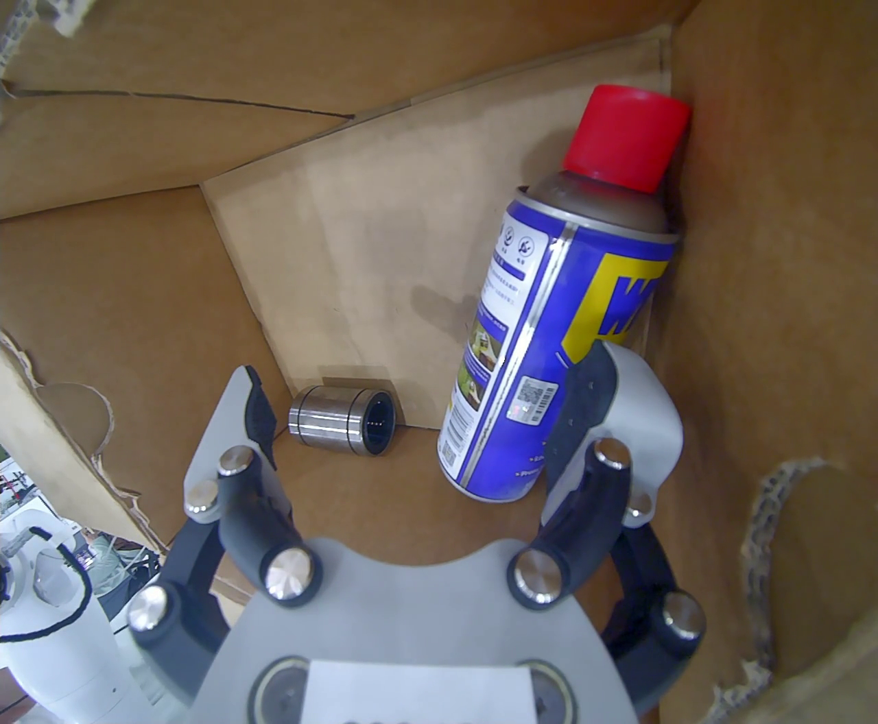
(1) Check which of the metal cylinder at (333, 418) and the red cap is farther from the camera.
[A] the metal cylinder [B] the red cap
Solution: A
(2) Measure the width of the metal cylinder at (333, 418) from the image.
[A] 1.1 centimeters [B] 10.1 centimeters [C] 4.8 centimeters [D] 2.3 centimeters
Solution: C
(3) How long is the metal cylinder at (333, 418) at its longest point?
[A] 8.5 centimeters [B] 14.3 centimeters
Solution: A
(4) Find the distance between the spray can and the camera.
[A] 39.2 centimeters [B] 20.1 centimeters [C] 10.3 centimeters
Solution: C
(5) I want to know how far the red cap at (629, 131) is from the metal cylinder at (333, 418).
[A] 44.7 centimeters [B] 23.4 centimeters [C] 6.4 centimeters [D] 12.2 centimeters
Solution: B
